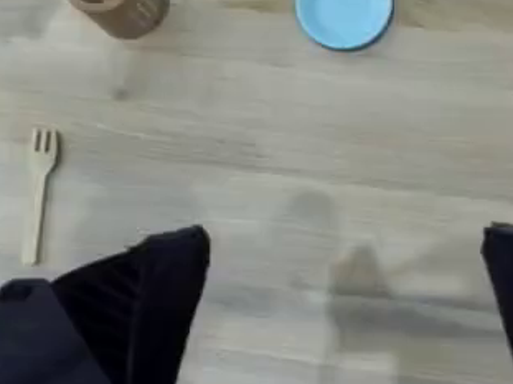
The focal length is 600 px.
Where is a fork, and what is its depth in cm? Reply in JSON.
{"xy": [43, 150], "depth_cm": 50.9}
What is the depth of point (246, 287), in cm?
48.7
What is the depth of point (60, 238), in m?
0.50
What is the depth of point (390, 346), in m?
0.48
